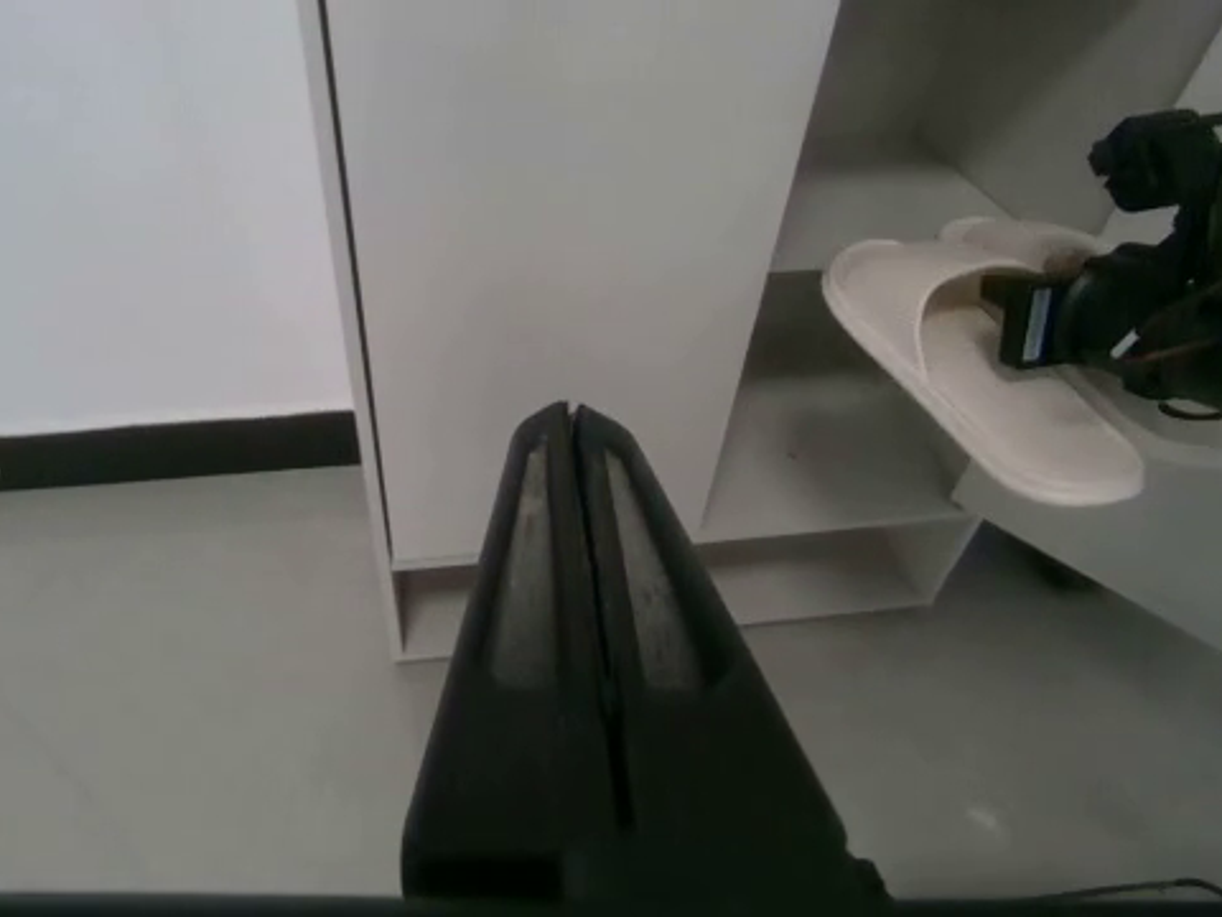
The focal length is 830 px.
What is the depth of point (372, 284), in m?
0.36
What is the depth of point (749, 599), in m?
0.61
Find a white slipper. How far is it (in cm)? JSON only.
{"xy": [1029, 431], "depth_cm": 30.0}
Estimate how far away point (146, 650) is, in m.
0.57
